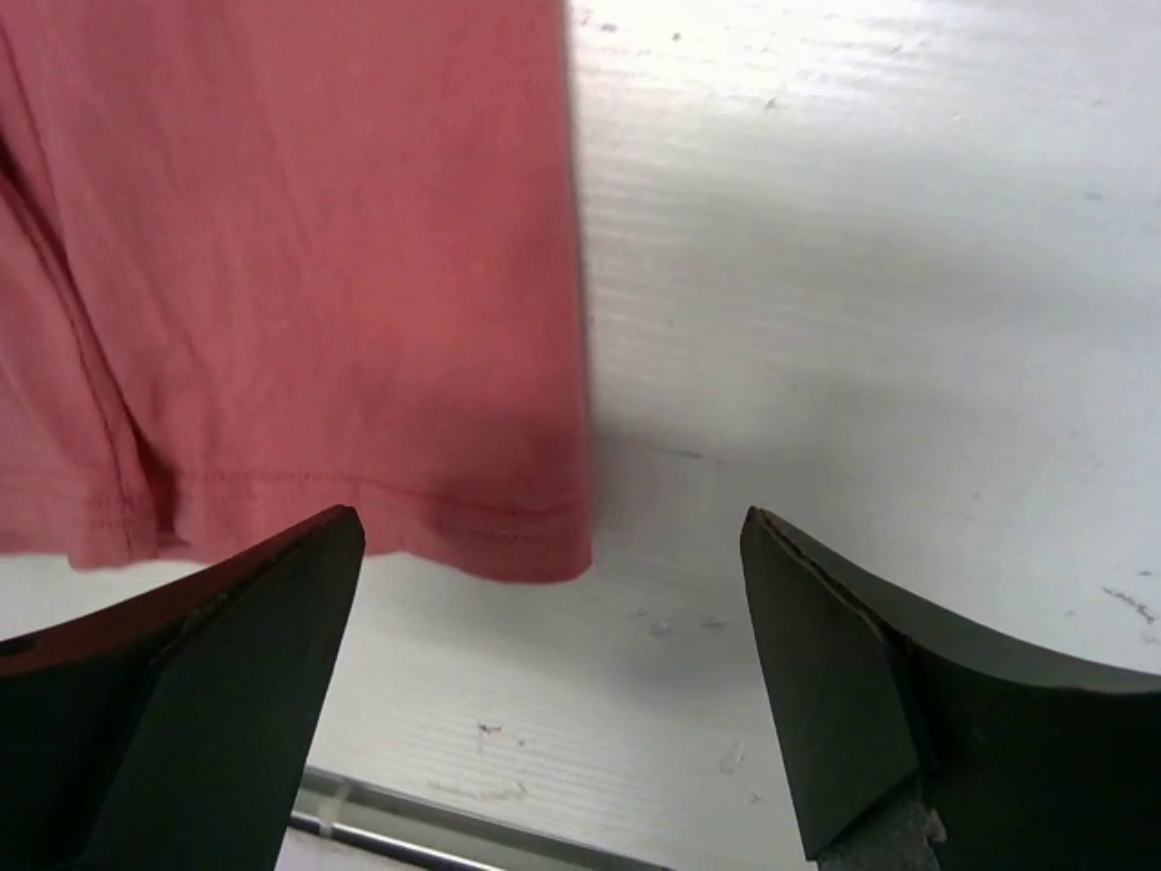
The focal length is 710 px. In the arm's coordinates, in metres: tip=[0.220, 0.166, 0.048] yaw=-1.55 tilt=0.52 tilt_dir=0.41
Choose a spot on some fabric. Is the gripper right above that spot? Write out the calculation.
Fabric: pixel (287, 225)
Spot straight below the gripper: (585, 458)
Offset right in the picture ≈ -0.075 m
Offset up in the picture ≈ 0.055 m
Picture right, in the arm's axes = (cos(yaw), sin(yaw)) = (cos(-1.55), sin(-1.55)) = (0.021, -1.000)
Picture up, in the arm's axes = (-sin(yaw), cos(yaw)) = (1.000, 0.021)
Move = offset right * picture right + offset up * picture up = -0.075 * (0.021, -1.000) + 0.055 * (1.000, 0.021) = (0.053, 0.076) m
New position = tip + move = (0.220, 0.166) + (0.053, 0.076) = (0.273, 0.242) m
Length of the move = sqrt(0.053^2 + 0.076^2) = 0.093 m
Lined up (within 0.02 m)? 0.093 >= 0.02, so no
